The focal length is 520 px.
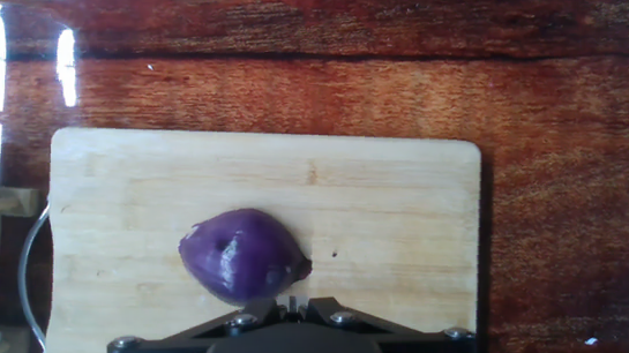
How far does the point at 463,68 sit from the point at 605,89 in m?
0.115

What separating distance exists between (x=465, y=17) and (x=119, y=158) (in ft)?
0.976

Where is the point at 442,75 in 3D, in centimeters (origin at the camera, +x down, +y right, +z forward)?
(-8.2, 10.4, 42.3)

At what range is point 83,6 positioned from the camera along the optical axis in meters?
0.417

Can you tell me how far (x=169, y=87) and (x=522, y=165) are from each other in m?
0.292

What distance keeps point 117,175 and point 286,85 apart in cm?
15.1

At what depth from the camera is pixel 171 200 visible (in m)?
0.403

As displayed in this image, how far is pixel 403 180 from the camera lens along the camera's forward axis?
40.7 centimetres

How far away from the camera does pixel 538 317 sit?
16.80 inches

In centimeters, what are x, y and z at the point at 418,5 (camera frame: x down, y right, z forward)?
(-13.9, 8.4, 42.1)

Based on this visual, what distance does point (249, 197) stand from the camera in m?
0.405

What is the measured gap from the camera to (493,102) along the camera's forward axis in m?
0.424

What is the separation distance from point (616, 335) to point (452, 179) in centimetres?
18.5

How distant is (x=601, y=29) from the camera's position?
424mm

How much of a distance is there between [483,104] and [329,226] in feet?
0.522

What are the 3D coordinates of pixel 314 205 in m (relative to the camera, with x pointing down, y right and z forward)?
(0.023, 0.000, 0.406)

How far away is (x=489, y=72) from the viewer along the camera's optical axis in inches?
16.67

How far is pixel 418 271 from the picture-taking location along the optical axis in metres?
0.409
